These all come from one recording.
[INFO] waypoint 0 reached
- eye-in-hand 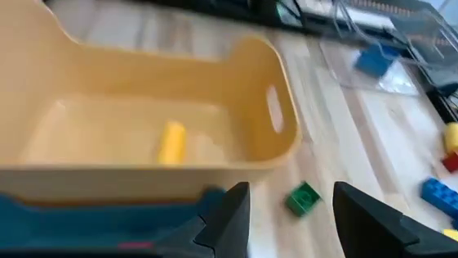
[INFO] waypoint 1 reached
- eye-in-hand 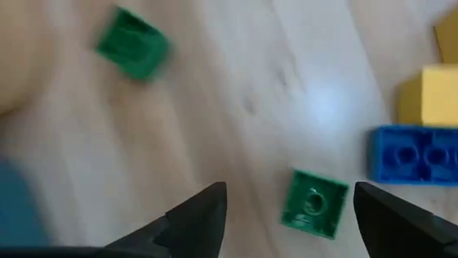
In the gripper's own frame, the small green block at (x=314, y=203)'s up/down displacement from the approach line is 23 millimeters down.
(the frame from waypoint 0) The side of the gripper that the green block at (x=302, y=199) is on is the right.
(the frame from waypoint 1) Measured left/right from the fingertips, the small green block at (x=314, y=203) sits 16 millimeters right.
